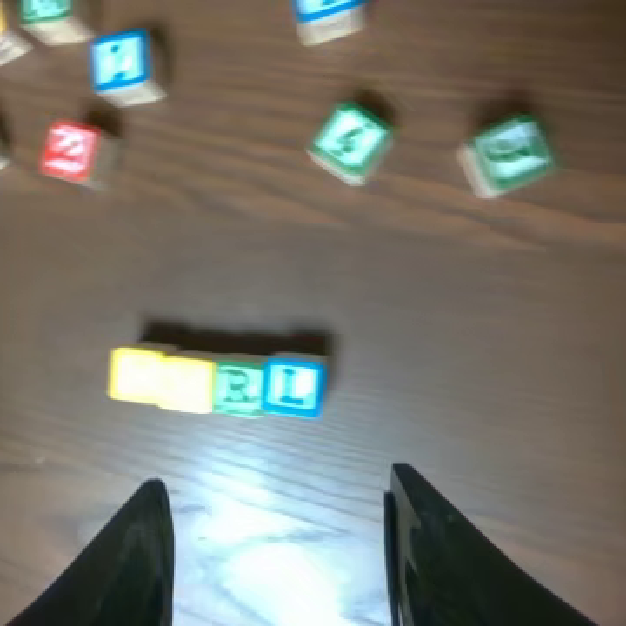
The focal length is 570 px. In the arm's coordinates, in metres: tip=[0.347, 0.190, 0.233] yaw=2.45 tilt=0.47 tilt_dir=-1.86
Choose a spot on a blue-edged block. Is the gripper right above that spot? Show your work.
Blue-edged block: pixel (293, 372)
Where the gripper would land: (344, 369)
Offset right in the picture ≈ -0.025 m
Offset up in the picture ≈ 0.001 m
Picture right, in the arm's axes = (cos(yaw), sin(yaw)) = (cos(2.45), sin(2.45)) = (-0.770, 0.638)
Picture up, in the arm's axes = (-sin(yaw), cos(yaw)) = (-0.638, -0.770)
Move = offset right × picture right + offset up × picture up = -0.025 × (-0.770, 0.638) + 0.001 × (-0.638, -0.770) = (0.019, -0.017) m
Target = tip + move = (0.347, 0.190) + (0.019, -0.017) = (0.366, 0.173) m
Length of the move = √(0.019² + (-0.017)²) = 0.025 m
Lined up (within 0.02 m)? 0.025 ≥ 0.02, so no
